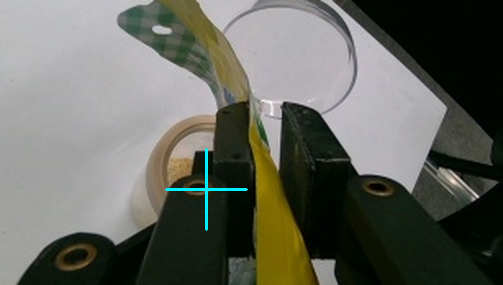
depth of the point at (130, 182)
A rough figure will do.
around 11 inches
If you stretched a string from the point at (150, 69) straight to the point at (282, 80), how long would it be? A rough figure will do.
around 6 inches
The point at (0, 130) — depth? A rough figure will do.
around 10 inches
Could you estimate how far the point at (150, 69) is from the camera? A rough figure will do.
around 13 inches
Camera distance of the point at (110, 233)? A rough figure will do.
around 10 inches
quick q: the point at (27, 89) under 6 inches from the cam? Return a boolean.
false
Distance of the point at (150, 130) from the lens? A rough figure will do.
around 12 inches
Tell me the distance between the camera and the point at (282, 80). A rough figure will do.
around 9 inches
